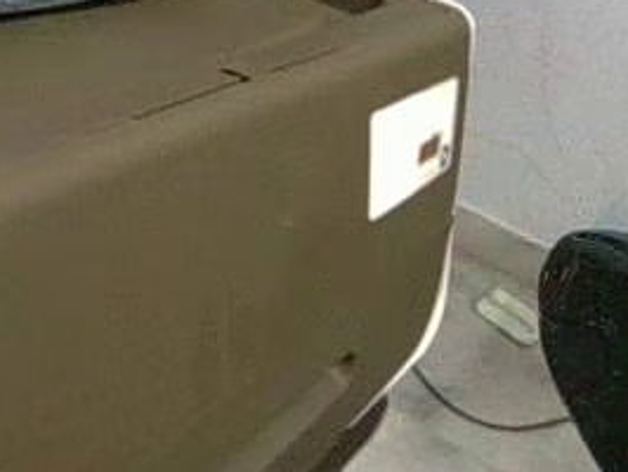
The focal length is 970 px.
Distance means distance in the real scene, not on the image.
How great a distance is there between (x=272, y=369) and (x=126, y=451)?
9.4cm

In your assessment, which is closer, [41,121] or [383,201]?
[41,121]

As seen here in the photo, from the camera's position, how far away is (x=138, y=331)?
12.69 inches

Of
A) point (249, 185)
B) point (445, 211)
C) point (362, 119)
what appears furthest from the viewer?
point (445, 211)

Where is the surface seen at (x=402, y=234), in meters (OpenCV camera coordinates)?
(0.043, -0.001, 0.497)

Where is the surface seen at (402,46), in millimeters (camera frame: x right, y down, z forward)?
(41, -90, 457)

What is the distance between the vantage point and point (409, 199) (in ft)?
1.611

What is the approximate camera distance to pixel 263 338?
0.398 metres

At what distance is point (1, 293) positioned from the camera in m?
0.263

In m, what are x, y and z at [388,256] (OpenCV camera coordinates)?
(0.036, 0.009, 0.489)

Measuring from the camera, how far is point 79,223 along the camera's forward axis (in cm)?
28.5

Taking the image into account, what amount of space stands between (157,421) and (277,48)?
0.164 metres

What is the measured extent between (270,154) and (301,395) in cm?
12.9

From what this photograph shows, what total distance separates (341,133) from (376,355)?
14.7 cm

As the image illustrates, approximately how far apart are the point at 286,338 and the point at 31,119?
0.524 ft

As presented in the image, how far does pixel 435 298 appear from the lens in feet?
1.899

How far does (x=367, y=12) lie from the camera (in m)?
0.479

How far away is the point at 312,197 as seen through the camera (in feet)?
1.325

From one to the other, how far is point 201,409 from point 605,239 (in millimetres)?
287

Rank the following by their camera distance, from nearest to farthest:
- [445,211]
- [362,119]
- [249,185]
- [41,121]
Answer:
[41,121]
[249,185]
[362,119]
[445,211]

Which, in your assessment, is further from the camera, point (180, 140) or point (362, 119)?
point (362, 119)

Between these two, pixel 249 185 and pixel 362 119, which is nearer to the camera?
pixel 249 185

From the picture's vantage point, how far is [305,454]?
0.467 m
